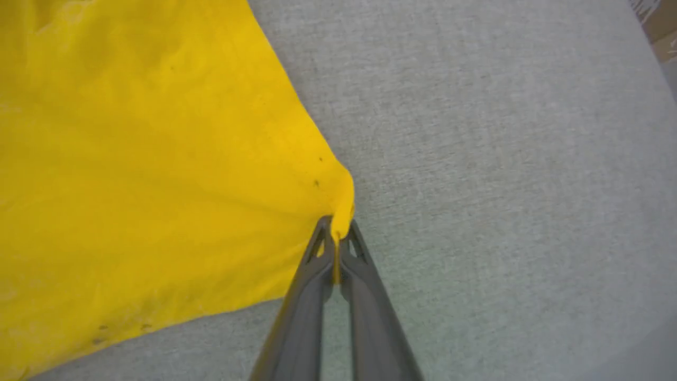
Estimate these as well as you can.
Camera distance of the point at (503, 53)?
12.6 cm.
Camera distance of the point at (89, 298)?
9.0 cm.
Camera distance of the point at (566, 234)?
12.0 cm.
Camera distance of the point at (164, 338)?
9.7 cm.
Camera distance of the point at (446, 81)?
11.8 cm.
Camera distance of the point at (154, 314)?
9.5 cm.
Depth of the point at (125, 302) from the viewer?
9.2 cm.
